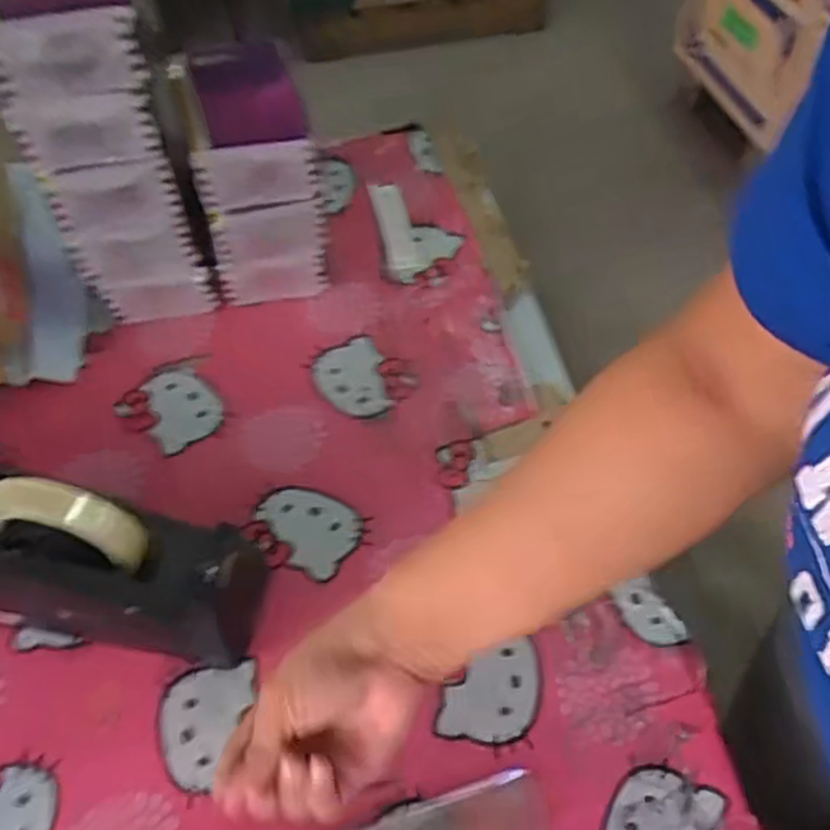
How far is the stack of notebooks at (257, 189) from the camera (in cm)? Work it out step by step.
Opposite edges: (239, 46), (272, 301)
True span ~ 21.6 cm
Span in pixels = sqrt((272 - 239)**2 + (301 - 46)**2) = 257 px
Focal length ~ 820 px
Depth = focal length * true span / span in pixels = 820 * 21.6 / 257 = 68.9 cm
